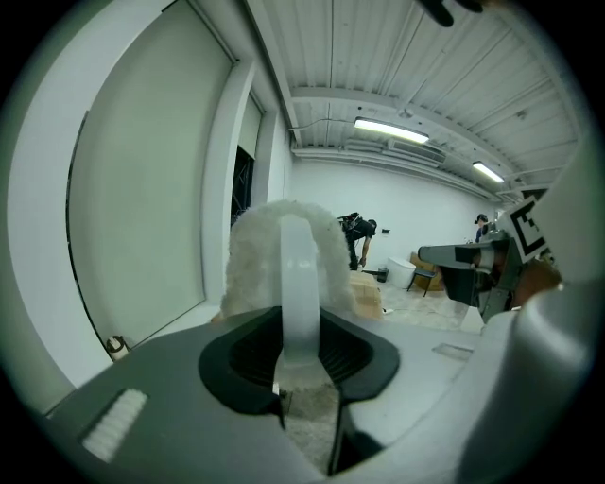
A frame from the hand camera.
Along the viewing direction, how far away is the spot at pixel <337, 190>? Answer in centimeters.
298 cm
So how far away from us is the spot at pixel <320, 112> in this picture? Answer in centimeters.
182 cm
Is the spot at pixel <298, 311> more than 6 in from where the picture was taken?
No
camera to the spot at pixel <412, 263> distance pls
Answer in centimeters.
291 cm
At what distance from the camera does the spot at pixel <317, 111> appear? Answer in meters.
1.81 m
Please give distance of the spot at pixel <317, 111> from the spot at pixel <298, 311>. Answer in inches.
108 in
